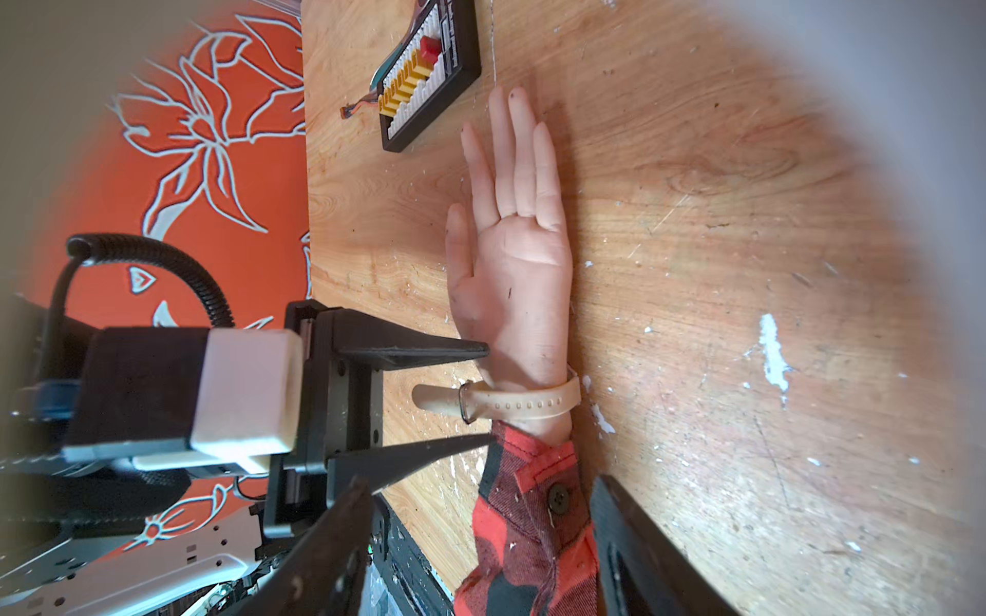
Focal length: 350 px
Question: Sideways and up-down adjustment to point the claw at the red plaid sleeve at (x=535, y=574)?
Answer: Just 1.1 in to the right and 4.6 in down.

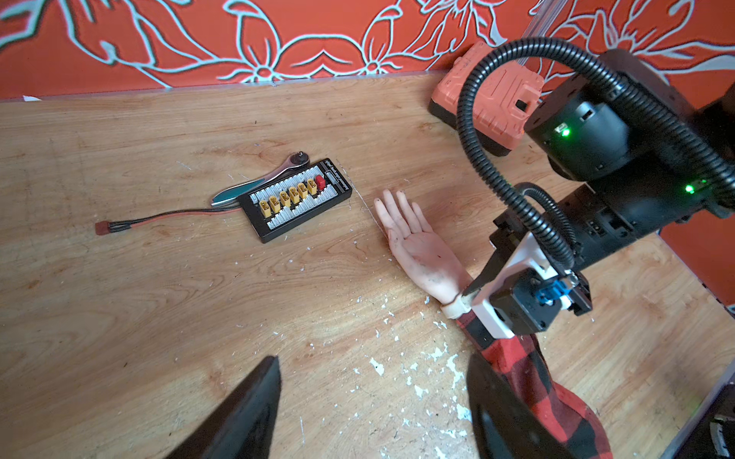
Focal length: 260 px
Question: Sideways and up-down adjustment to point the claw at the red plaid sleeve at (x=565, y=415)?
Answer: Just 7.9 in to the right and 7.9 in down.

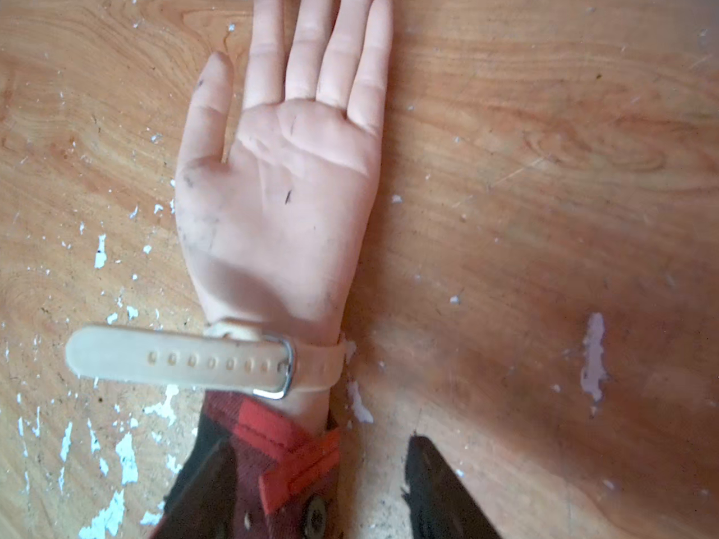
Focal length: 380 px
Question: Sideways and up-down adjustment to point the claw at the red plaid sleeve at (x=286, y=532)?
Answer: Just 0.5 in to the left and 1.8 in down.

